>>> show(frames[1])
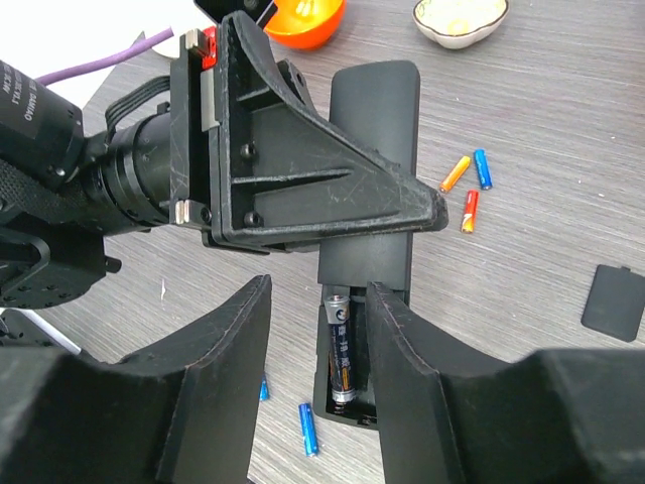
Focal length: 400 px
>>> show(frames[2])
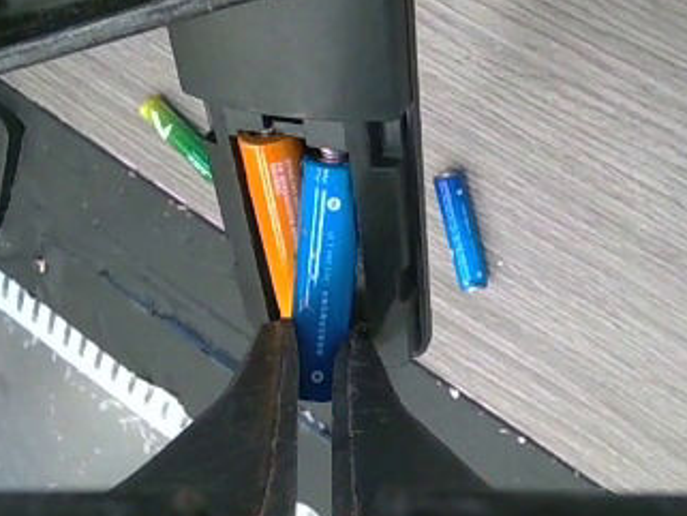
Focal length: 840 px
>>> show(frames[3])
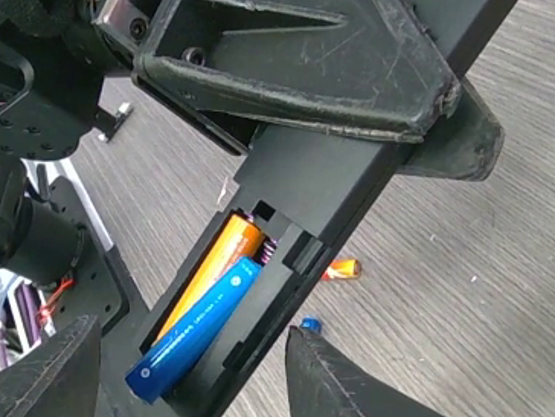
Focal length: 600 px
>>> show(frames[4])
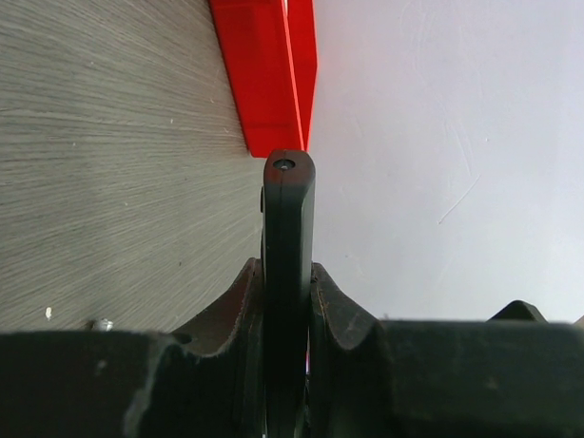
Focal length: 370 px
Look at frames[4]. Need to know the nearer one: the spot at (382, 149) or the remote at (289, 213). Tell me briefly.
Should be the remote at (289, 213).
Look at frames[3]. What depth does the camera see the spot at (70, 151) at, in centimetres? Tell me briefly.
Close to 29.5 centimeters.
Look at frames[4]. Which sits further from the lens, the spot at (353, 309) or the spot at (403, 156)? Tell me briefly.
Looks like the spot at (403, 156).
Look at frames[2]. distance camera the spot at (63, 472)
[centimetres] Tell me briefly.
Roughly 47.4 centimeters from the viewpoint.
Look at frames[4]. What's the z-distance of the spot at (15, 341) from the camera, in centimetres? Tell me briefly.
3.3 centimeters.
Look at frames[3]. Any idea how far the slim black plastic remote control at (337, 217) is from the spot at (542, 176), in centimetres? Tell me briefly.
It's about 22.7 centimeters.
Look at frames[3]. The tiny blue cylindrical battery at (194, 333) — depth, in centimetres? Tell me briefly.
It's about 14.0 centimeters away.
